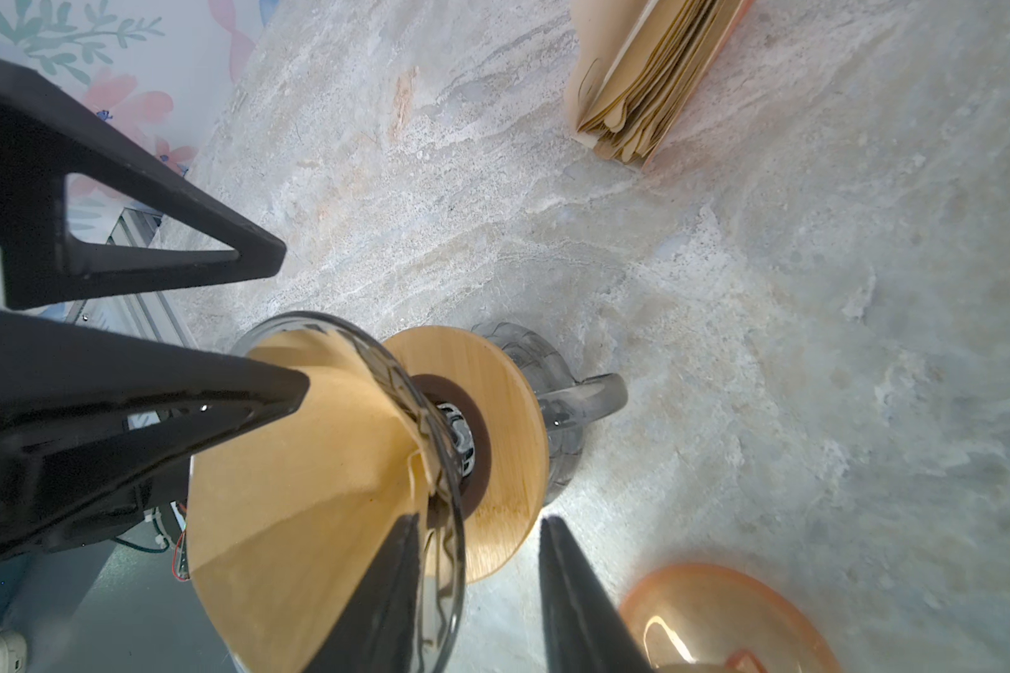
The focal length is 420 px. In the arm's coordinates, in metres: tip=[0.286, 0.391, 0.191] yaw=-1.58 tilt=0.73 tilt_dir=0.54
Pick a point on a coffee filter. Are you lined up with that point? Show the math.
Coffee filter: at (301, 477)
Where the gripper would land if lowered vertically: (476, 537)
Gap right in the picture ≈ -0.087 m
Gap up in the picture ≈ -0.003 m
Picture right, in the arm's axes = (cos(yaw), sin(yaw)) = (cos(-1.58), sin(-1.58)) = (-0.009, -1.000)
Picture up, in the arm's axes = (-sin(yaw), cos(yaw)) = (1.000, -0.009)
Move = gap right × picture right + gap up × picture up = -0.087 × (-0.009, -1.000) + (-0.003) × (1.000, -0.009) = (-0.002, 0.087) m
Goal = tip + move = (0.286, 0.391) + (-0.002, 0.087) = (0.284, 0.478) m
Length of the move = √((-0.002)² + 0.087²) = 0.087 m
Lined up (within 0.02 m)? 0.087 ≥ 0.02, so no
